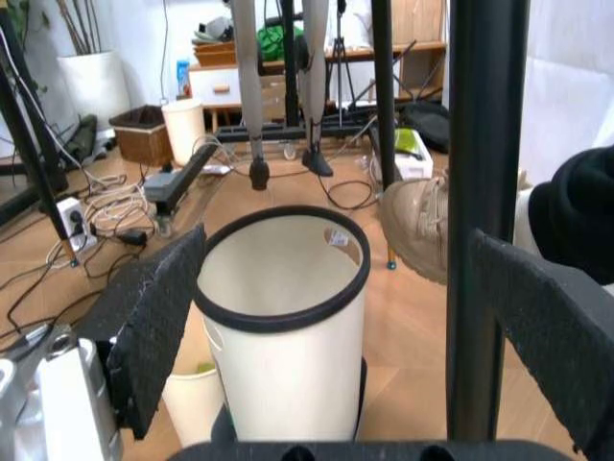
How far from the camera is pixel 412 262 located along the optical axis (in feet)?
1.624

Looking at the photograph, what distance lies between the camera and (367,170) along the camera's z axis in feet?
5.677

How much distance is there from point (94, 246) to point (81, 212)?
4.81 inches

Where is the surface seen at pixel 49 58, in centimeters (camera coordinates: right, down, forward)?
(-210.6, -107.3, 254.7)

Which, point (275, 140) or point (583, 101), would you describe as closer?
point (583, 101)

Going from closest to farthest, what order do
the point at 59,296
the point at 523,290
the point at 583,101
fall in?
1. the point at 523,290
2. the point at 583,101
3. the point at 59,296

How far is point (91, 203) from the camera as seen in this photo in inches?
65.47

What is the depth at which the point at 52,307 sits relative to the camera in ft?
3.538

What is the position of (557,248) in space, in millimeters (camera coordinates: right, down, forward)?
(266, 14, 317)

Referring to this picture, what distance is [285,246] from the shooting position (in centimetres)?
51.2

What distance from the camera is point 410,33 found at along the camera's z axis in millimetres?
1991

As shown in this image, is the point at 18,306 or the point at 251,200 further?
the point at 251,200

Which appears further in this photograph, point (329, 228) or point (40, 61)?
point (40, 61)

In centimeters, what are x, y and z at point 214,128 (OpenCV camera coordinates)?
(-67.8, -58.9, 236.7)

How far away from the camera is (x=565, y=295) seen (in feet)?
0.269

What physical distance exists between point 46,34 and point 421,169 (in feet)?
9.866

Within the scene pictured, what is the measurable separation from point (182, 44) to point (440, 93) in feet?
6.422

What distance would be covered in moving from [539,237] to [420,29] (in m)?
1.975

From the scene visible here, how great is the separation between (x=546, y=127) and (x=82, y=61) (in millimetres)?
2692

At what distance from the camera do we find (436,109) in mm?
1945

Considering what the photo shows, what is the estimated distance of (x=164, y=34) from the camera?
241.2cm

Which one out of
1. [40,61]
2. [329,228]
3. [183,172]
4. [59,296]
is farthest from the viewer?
[40,61]

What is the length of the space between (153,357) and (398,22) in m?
2.253
